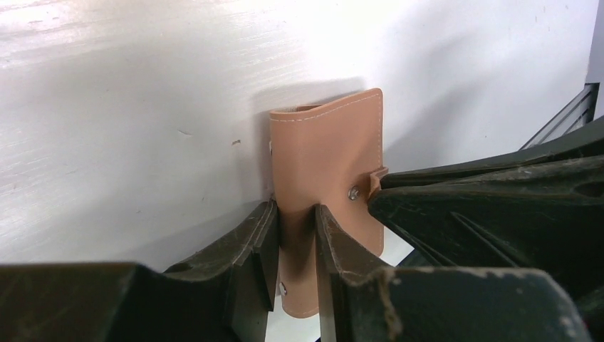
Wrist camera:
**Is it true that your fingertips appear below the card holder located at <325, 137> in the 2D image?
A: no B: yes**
B

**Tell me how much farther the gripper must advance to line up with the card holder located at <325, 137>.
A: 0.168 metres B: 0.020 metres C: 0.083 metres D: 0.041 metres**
B

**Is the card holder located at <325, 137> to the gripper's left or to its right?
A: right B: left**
A

